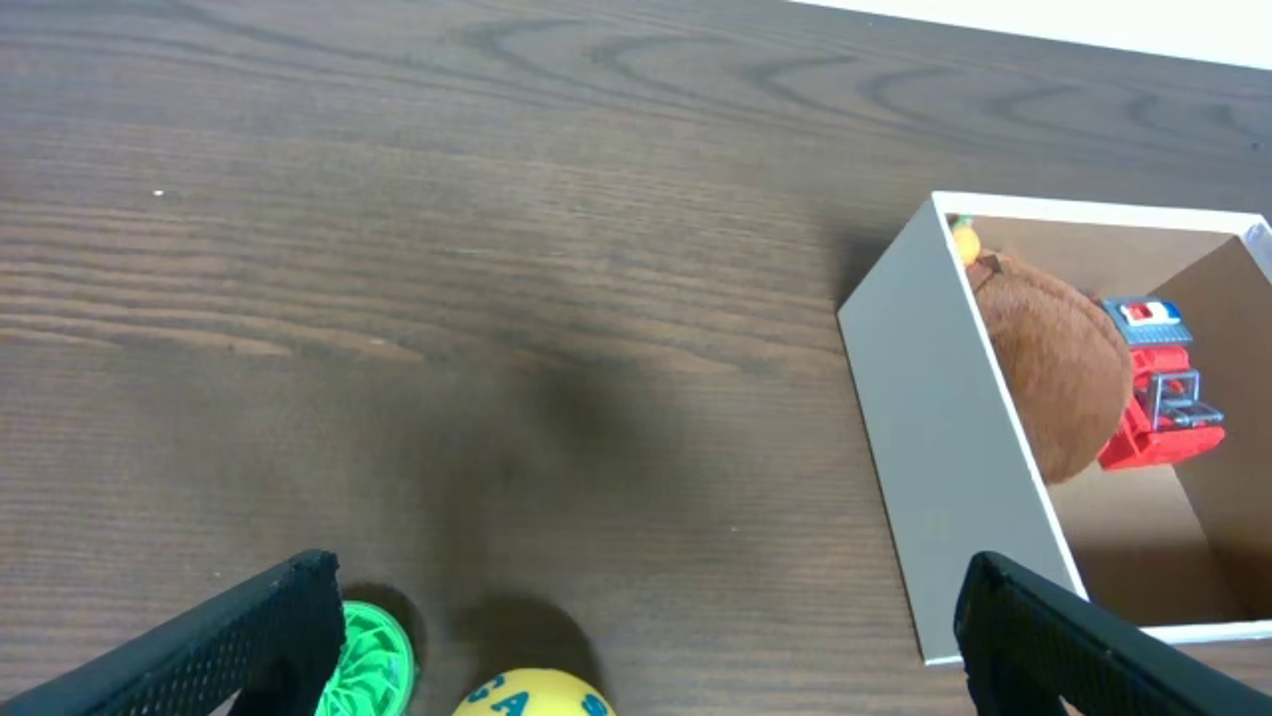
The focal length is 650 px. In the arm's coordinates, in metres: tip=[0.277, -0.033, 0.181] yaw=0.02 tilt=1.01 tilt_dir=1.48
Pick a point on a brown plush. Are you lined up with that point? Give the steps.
Brown plush: at (1062, 351)
Going straight down, the gripper lands at: (560, 674)
Error right in the picture ≈ 0.202 m
Error up in the picture ≈ 0.126 m
Picture right, in the arm's axes = (cos(yaw), sin(yaw)) = (cos(0.02), sin(0.02)) = (1.000, 0.020)
Picture up, in the arm's axes = (-sin(yaw), cos(yaw)) = (-0.020, 1.000)
Move = error right × picture right + error up × picture up = 0.202 × (1.000, 0.020) + 0.126 × (-0.020, 1.000) = (0.199, 0.130) m
New position = tip + move = (0.277, -0.033) + (0.199, 0.130) = (0.476, 0.097) m
Length of the move = √(0.199² + 0.130²) = 0.238 m
Lined up (within 0.02 m)? 0.238 ≥ 0.02, so no
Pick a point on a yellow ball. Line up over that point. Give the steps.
Yellow ball: at (964, 235)
Going straight down, the gripper lands at: (560, 674)
Error right in the picture ≈ 0.170 m
Error up in the picture ≈ 0.183 m
Picture right, in the arm's axes = (cos(yaw), sin(yaw)) = (cos(0.02), sin(0.02)) = (1.000, 0.020)
Picture up, in the arm's axes = (-sin(yaw), cos(yaw)) = (-0.020, 1.000)
Move = error right × picture right + error up × picture up = 0.170 × (1.000, 0.020) + 0.183 × (-0.020, 1.000) = (0.166, 0.186) m
New position = tip + move = (0.277, -0.033) + (0.166, 0.186) = (0.443, 0.153) m
Length of the move = √(0.166² + 0.186²) = 0.249 m
Lined up before moving (within 0.02 m)? 0.249 ≥ 0.02, so no
